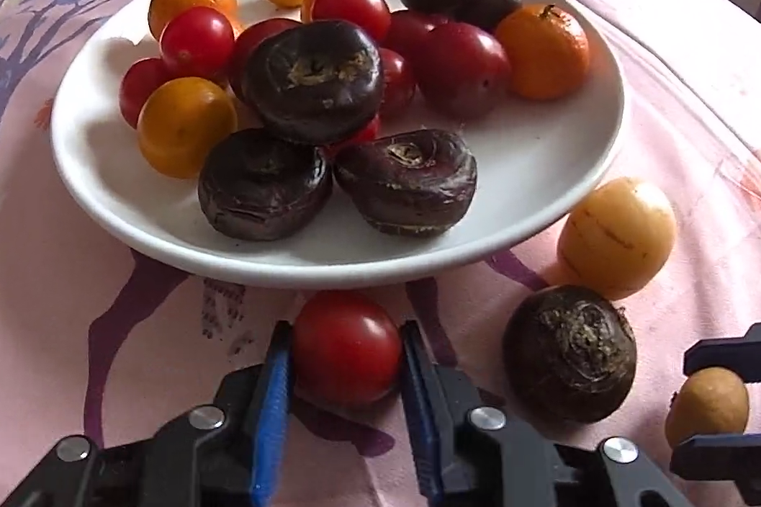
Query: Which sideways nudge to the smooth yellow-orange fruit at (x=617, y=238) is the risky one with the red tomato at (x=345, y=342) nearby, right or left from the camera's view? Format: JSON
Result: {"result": "left"}
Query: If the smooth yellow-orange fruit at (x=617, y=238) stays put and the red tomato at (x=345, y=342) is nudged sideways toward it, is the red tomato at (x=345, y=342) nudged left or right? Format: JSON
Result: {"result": "right"}
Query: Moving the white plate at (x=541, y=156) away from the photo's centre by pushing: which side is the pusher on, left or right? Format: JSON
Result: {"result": "left"}
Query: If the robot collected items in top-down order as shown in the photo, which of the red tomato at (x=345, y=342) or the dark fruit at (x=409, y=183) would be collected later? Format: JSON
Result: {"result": "the red tomato"}
